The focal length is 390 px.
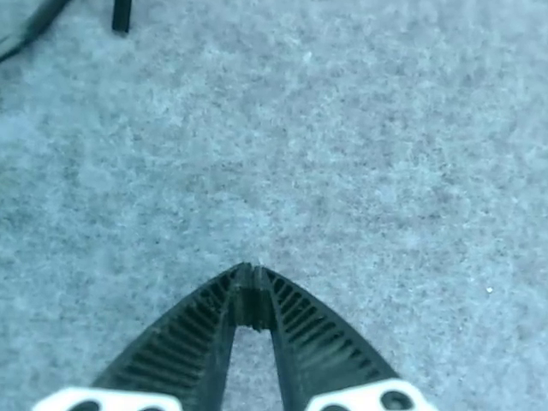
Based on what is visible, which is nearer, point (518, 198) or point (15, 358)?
point (15, 358)

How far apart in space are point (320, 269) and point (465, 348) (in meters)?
0.059

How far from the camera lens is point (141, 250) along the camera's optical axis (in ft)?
0.418

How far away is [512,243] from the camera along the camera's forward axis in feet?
0.469

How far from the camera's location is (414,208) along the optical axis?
0.139 m

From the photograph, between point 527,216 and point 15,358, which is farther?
point 527,216

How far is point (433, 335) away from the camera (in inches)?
5.40

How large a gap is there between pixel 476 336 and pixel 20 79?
18.0cm

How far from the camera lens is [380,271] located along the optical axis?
136mm

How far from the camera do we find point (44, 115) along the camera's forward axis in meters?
0.127

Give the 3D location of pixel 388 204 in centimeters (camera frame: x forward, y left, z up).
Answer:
(13.8, -3.7, 0.1)

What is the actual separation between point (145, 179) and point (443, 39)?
120 millimetres

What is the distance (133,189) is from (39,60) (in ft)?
0.174

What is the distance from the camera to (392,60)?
142 millimetres

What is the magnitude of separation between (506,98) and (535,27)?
0.032 metres

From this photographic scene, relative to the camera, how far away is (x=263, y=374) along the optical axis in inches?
5.09

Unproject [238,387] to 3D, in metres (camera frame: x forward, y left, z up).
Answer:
(0.128, 0.015, -0.060)

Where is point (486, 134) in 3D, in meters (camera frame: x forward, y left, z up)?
(0.144, -0.075, 0.027)

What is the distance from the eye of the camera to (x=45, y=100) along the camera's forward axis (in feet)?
0.419

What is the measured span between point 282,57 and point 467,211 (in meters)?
0.087
